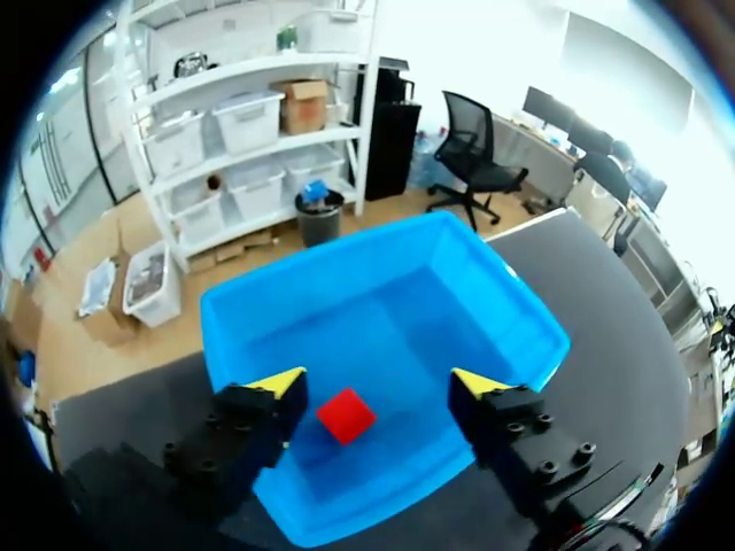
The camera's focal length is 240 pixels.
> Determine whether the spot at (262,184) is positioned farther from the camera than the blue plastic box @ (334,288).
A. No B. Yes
B. Yes
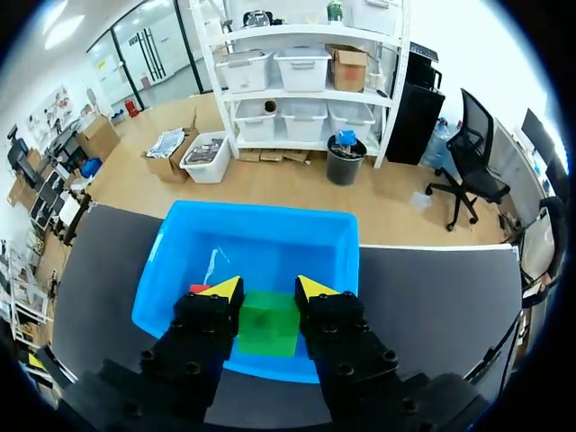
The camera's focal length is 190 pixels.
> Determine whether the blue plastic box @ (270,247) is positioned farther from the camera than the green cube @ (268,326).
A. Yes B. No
A. Yes
